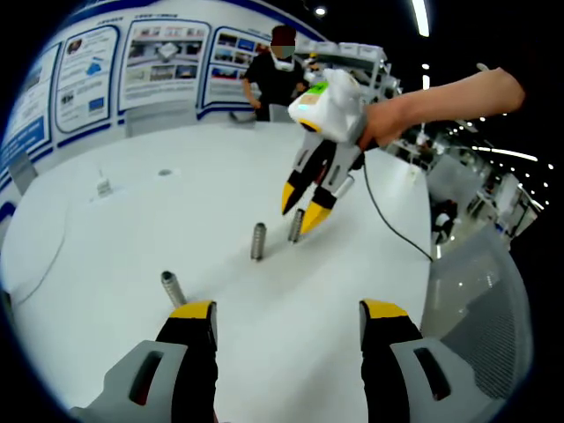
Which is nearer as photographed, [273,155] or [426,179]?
[273,155]

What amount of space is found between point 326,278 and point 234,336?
0.142 meters

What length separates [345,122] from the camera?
0.168 meters

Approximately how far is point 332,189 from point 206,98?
2.275 m

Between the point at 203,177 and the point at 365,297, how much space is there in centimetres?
40.5

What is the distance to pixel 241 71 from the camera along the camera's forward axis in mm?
1832

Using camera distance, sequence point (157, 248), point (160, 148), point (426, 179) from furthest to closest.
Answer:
point (426, 179) → point (160, 148) → point (157, 248)

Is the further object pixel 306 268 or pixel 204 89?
pixel 204 89

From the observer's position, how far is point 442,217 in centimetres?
72.5

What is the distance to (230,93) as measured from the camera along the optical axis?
76.59 inches

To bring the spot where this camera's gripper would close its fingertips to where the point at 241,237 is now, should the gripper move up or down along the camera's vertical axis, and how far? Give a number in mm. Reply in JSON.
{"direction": "up", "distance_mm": 26}

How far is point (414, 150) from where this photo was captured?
3.954 m

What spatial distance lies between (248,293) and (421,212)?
0.588m

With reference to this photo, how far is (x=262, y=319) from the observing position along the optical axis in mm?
179

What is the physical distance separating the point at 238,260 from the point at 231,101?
2.450m

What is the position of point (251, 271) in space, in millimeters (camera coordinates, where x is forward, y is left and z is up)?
(228, 43, -71)

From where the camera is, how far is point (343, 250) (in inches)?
11.57

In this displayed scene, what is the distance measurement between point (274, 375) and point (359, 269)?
0.646ft

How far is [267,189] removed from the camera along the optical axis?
413mm

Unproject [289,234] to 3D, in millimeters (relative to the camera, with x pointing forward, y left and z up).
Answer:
(288, -7, -29)

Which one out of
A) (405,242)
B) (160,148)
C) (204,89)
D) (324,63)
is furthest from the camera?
(324,63)

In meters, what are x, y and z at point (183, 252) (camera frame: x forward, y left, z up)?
(0.227, 0.139, -0.050)

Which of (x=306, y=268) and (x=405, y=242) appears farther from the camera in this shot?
(x=405, y=242)

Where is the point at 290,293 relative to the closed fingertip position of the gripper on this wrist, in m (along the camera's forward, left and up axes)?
(0.098, -0.003, -0.035)

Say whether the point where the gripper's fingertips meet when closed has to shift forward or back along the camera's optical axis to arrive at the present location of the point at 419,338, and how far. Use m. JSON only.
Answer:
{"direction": "back", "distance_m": 0.063}

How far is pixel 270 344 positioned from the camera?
157 mm

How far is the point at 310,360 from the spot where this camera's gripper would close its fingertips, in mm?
96
